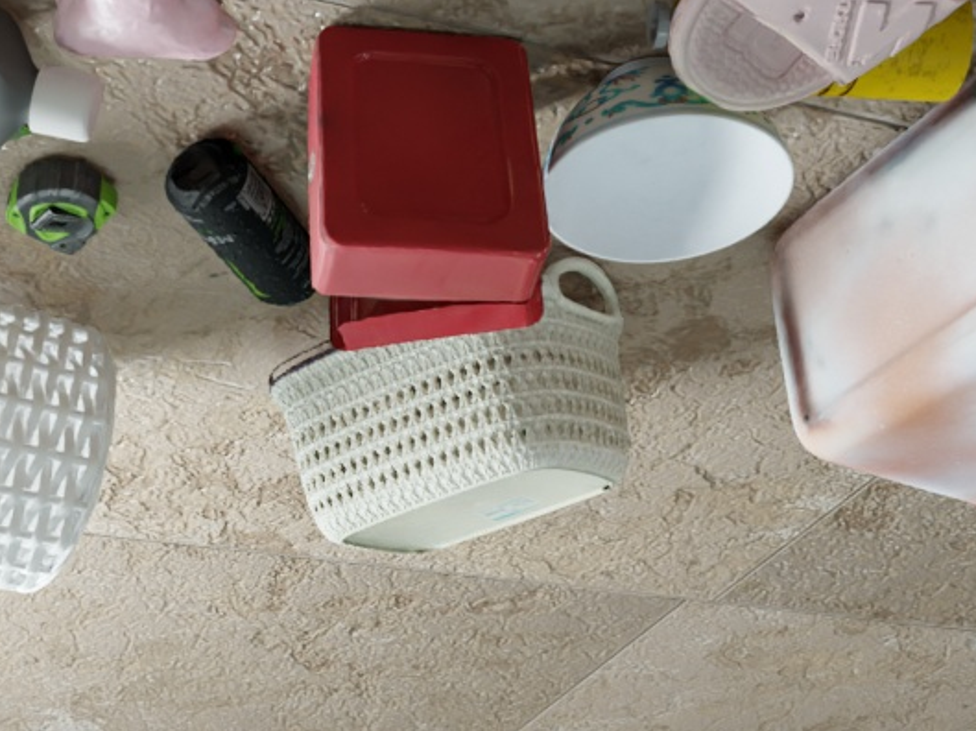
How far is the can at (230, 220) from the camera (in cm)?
104.7
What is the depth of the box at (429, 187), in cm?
93.0
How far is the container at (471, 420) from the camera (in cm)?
117.2
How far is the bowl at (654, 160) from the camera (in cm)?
97.8
